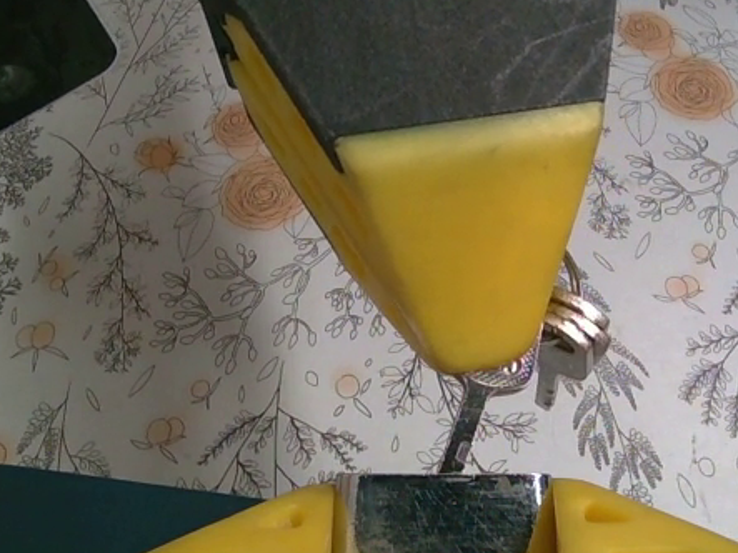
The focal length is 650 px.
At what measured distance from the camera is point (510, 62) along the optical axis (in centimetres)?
8.1

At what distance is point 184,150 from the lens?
0.303 meters

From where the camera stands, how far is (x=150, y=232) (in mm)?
284

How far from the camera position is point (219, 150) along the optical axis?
301 millimetres

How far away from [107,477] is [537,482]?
0.630 ft

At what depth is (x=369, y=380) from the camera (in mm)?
241

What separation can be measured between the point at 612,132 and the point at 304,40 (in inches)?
9.31

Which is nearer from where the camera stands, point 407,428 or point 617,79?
point 407,428

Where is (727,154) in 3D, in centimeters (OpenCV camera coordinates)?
(15.7, -5.4, 27.0)

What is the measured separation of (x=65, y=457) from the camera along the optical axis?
241 millimetres

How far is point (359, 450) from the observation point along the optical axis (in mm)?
229

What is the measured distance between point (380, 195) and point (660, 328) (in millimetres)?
193

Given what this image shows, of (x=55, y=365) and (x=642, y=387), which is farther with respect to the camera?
(x=55, y=365)

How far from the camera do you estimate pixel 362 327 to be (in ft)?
0.825

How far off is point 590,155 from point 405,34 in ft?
0.092

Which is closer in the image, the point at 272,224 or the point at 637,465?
the point at 637,465

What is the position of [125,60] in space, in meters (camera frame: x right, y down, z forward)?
(-0.120, -0.108, 0.335)

